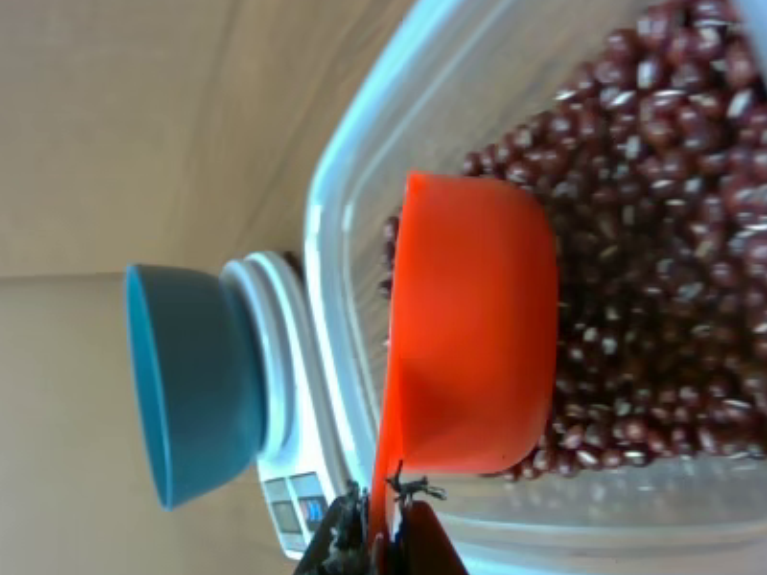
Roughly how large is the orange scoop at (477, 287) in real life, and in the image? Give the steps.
Actual size: about 5.6 cm
Edges: (458, 473), (489, 181)
Apparent size = sqrt((489 - 458)^2 + (473 - 181)^2) = 294 px
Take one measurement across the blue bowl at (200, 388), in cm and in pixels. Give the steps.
Actual size: about 13.9 cm
Edges: (181, 269), (215, 487)
Apparent size = sqrt((215 - 181)^2 + (487 - 269)^2) = 221 px
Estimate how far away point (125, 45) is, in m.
0.530
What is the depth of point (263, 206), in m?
0.493
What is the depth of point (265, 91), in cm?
45.8
